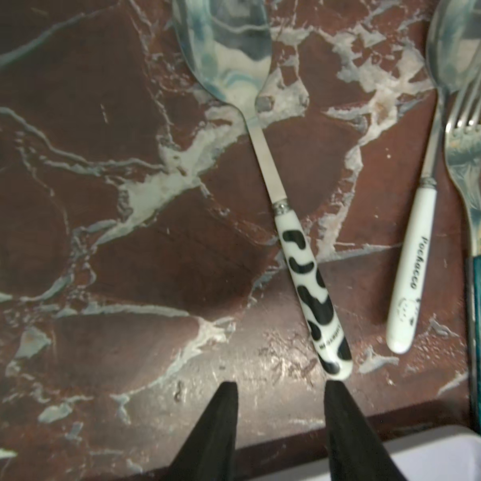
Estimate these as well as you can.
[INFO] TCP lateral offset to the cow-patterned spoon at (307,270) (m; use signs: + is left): -0.012
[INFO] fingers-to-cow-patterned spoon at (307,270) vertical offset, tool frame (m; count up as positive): +0.021
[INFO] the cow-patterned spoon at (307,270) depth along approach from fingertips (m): 0.042
